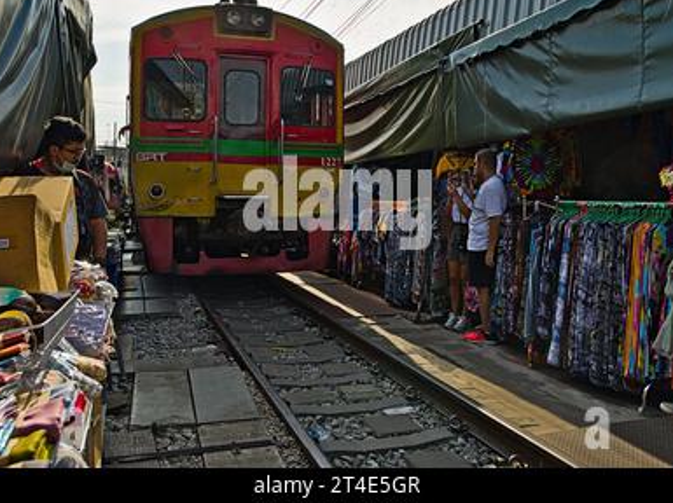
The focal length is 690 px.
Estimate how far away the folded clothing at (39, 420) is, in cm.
208.8
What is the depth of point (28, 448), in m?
1.953
